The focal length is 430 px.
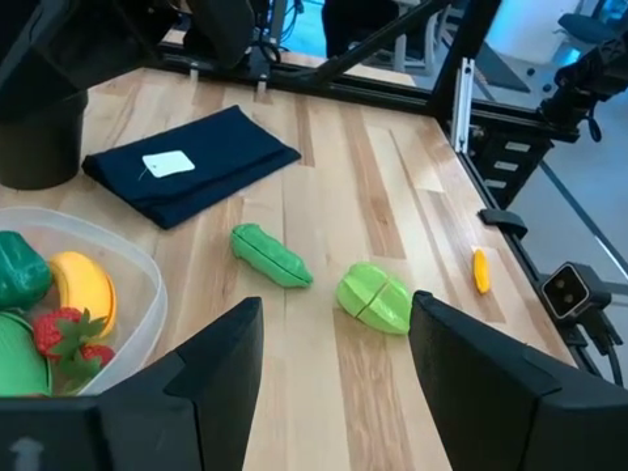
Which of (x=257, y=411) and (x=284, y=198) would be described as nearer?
(x=257, y=411)

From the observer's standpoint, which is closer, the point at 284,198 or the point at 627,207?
the point at 284,198

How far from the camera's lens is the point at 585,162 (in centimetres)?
302.9

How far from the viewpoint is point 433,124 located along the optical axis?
743 millimetres

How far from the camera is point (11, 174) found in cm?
38.7

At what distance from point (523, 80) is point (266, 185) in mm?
4166

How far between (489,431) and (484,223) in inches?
20.27

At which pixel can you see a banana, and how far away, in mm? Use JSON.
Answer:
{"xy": [83, 289], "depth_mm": 294}

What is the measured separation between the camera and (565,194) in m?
2.599

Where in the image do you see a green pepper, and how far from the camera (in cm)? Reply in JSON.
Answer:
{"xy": [9, 270], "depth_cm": 27.3}

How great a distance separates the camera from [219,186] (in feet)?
1.548

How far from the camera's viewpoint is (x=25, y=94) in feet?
0.589

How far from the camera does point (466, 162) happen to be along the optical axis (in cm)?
66.3

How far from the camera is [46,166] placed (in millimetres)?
393

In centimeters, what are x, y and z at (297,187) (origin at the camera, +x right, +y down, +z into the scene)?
(-2.0, -5.7, 51.2)

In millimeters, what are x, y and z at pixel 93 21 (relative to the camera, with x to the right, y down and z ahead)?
(-99, -96, 184)

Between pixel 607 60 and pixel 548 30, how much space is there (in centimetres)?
413.7

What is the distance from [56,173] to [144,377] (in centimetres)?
42.2

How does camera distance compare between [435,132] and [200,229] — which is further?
[435,132]
